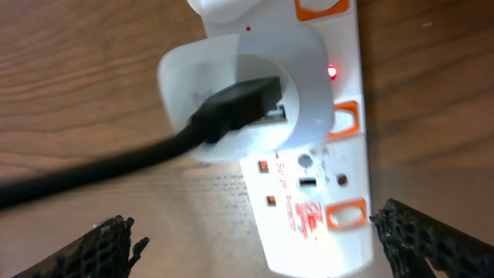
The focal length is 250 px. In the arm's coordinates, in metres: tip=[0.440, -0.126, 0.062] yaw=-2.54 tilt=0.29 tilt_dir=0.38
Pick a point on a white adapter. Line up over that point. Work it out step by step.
White adapter: pixel (213, 62)
Where the gripper would land: (268, 172)
Gap right in the image ≈ -0.014 m
Gap up in the image ≈ 0.059 m
Image right, in the arm's axes = (cos(yaw), sin(yaw)) = (cos(-2.54), sin(-2.54)) = (-0.824, -0.566)
Image up, in the arm's axes = (-sin(yaw), cos(yaw)) = (0.566, -0.824)
Move = gap right × image right + gap up × image up = -0.014 × (-0.824, -0.566) + 0.059 × (0.566, -0.824) = (0.045, -0.041) m
New position = tip + move = (0.440, -0.126) + (0.045, -0.041) = (0.485, -0.167) m
Distance to move = √(0.045² + (-0.041)²) = 0.061 m
Lined up before the move (within 0.02 m)? 0.061 ≥ 0.02, so no
